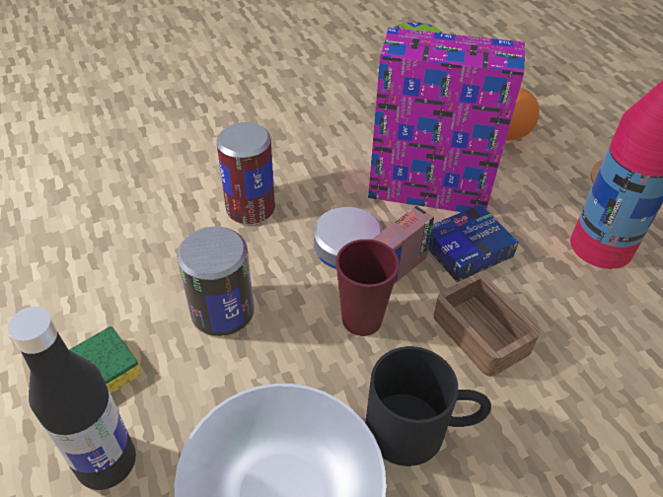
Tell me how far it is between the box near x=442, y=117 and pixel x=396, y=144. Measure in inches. 2.7 inches
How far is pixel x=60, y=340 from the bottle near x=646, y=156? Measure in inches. 23.2 inches
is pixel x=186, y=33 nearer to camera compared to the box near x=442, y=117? no
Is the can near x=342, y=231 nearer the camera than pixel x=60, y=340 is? no
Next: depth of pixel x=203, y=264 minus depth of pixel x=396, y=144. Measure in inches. -6.0 inches
